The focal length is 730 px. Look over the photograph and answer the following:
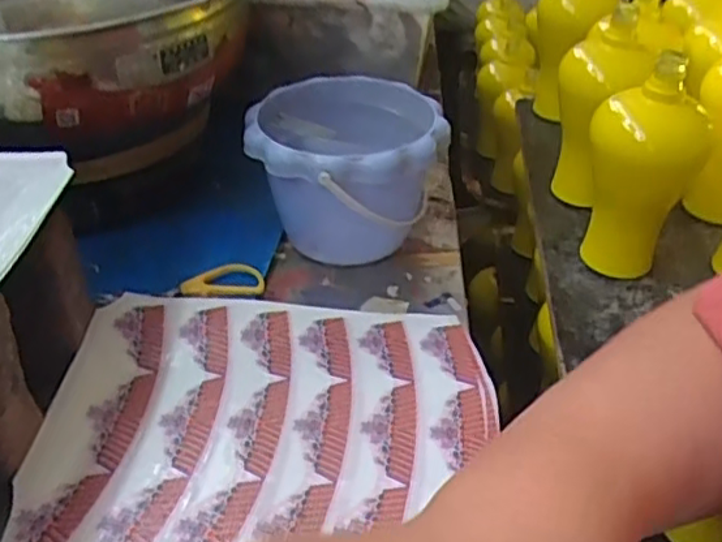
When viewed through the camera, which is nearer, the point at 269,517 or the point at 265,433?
the point at 269,517

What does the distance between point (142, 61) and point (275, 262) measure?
0.615 feet

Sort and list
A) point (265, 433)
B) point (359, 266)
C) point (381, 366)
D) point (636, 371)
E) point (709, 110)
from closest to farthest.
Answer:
point (636, 371), point (265, 433), point (381, 366), point (359, 266), point (709, 110)

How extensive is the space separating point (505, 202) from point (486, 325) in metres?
0.235

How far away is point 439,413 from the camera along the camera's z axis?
0.474m

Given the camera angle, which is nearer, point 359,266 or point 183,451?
point 183,451

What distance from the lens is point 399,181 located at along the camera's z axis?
0.521m

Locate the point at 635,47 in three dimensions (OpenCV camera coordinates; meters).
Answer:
(0.278, -0.227, 0.742)

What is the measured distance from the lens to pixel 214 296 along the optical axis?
547 millimetres

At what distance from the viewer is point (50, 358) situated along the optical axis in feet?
1.506

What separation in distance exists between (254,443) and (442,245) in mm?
252

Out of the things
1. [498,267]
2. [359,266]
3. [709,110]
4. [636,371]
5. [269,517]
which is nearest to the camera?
[636,371]

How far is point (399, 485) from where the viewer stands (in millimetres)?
430

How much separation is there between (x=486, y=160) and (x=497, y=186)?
147 mm

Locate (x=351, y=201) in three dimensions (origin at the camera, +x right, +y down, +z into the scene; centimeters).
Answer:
(-0.7, -4.9, 51.9)

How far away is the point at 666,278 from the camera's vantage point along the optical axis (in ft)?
2.369

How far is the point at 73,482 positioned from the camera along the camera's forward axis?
1.409 feet

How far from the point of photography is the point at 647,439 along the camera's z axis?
266 mm

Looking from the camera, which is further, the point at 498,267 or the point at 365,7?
the point at 498,267

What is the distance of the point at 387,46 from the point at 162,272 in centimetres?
32.6

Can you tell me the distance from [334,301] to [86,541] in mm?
239

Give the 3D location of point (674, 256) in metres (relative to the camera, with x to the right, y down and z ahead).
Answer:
(0.324, -0.015, 0.756)

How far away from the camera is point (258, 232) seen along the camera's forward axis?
64.0 cm
